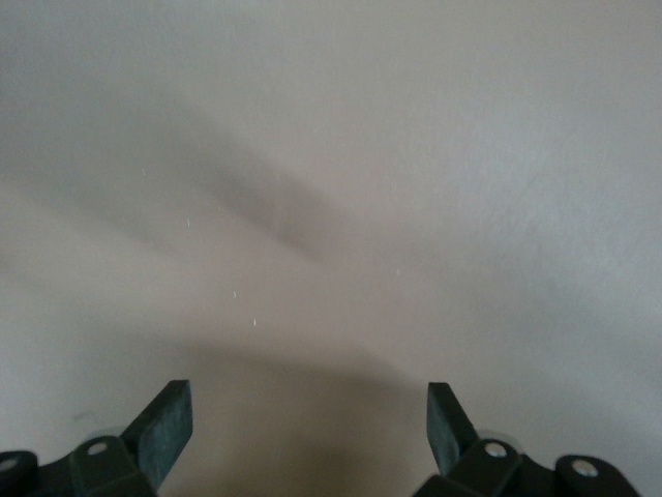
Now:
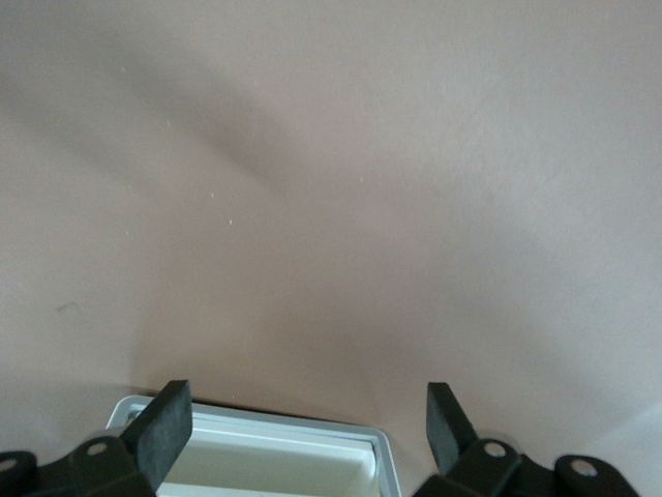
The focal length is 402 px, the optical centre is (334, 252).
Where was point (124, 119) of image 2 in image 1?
[145, 225]
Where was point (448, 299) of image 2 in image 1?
[509, 408]
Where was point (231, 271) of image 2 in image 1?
[257, 379]
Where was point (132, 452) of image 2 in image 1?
on the gripper
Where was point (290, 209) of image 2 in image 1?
[319, 311]
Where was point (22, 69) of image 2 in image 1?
[51, 184]
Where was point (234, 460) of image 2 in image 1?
out of view
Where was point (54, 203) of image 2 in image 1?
[75, 311]
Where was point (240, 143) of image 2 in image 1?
[264, 243]
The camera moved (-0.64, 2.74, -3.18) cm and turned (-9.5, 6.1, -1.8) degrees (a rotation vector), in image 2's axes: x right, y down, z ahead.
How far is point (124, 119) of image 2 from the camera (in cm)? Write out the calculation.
Same point in image 1: (145, 225)
Lens distortion: small
Without the rotation = (145, 225) rotated by (9.5, -6.1, 1.8) degrees = (86, 146)
Parallax in x = 86 − 124 = -38 px
Pixels from centre = 86 − 334 = -248 px
Depth = (focal length × move right − pixels from centre × move ahead) / parallax = (402 × (-0.64) − (-248) × (-3.18)) / (-38) = (-257.28 − 788.64) / (-38) = -1045.92 / (-38) = 27.5 cm
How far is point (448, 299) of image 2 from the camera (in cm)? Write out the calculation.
Same point in image 1: (509, 408)
Lens distortion: small
Without the rotation = (509, 408) rotated by (9.5, -6.1, 1.8) degrees = (450, 335)
Parallax in y = 335 − 299 = 36 px
Pixels from centre = 335 − 252 = 83 px
Depth = (focal length × move down − pixels from centre × move ahead) / parallax = (402 × 2.74 − 83 × (-3.18)) / 36 = (1101.48 − (-263.94)) / 36 = 1365.42 / 36 = 37.9 cm
